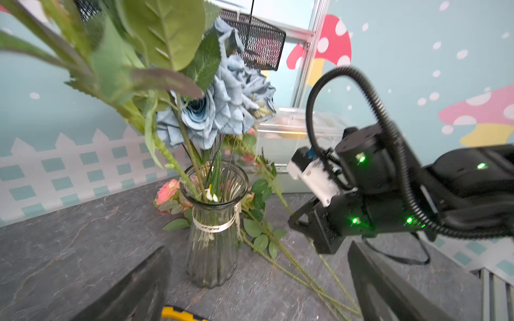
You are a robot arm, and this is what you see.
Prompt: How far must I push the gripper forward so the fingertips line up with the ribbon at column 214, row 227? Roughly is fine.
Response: ~5 inches

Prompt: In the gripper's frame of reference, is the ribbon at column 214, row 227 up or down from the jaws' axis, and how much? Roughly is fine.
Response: 5 inches down

